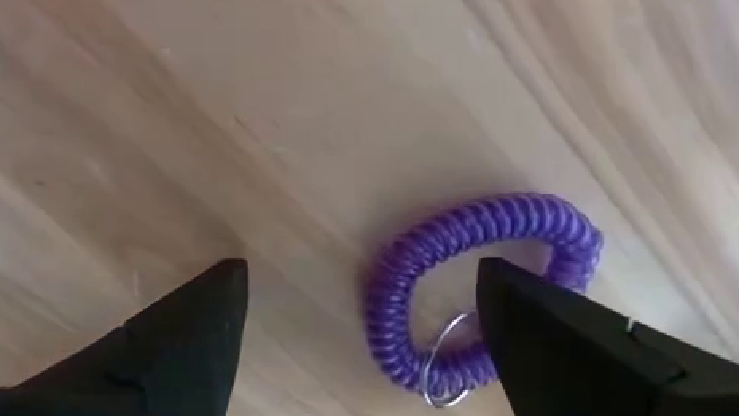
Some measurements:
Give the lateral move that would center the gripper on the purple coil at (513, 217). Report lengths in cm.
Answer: To be in line with the purple coil at (513, 217), the fingertips should slide 2.8cm to the right.
